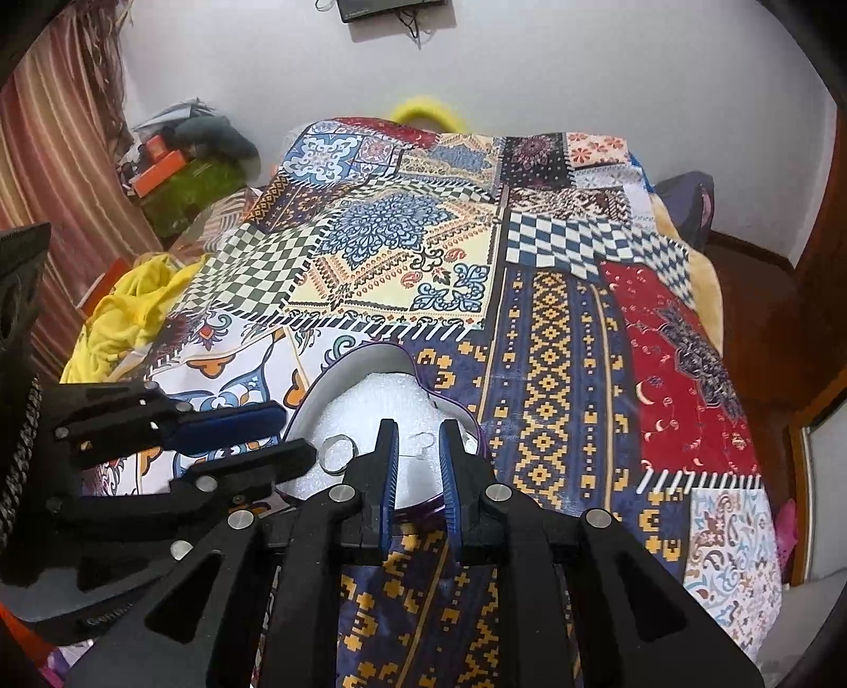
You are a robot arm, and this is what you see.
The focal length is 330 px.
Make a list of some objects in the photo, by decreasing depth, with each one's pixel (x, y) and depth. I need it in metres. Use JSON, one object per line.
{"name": "patchwork bedspread", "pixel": [531, 283], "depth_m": 0.228}
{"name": "white foam sheet", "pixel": [357, 414], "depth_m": 0.169}

